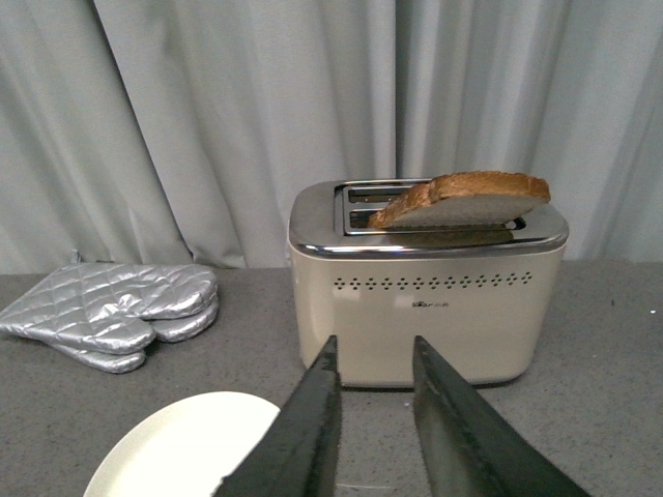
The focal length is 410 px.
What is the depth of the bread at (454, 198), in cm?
28.6
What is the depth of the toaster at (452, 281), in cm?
36.8
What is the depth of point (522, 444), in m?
0.066
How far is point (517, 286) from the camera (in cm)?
35.7
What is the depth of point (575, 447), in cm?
37.5
